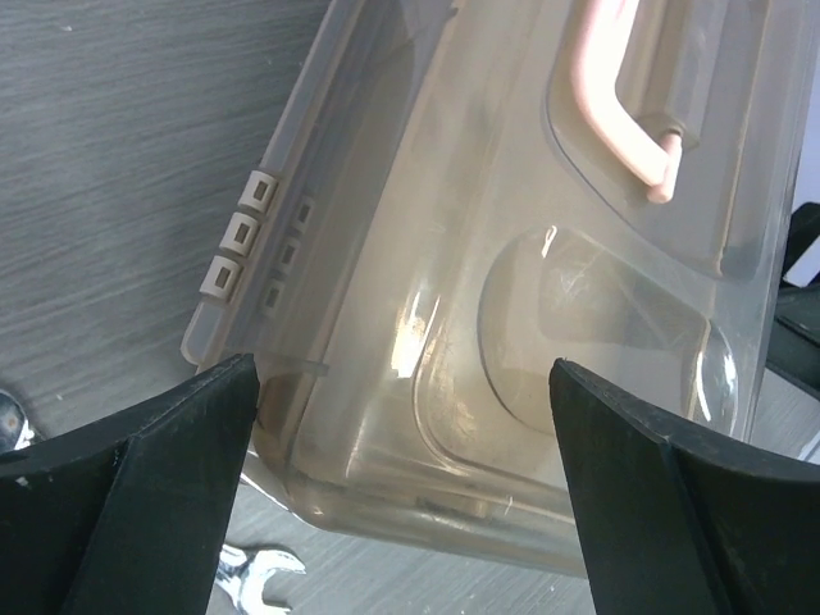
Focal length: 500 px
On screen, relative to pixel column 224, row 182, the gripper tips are lower.
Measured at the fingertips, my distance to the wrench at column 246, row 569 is 23.2cm.
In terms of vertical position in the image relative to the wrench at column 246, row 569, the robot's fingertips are further up.
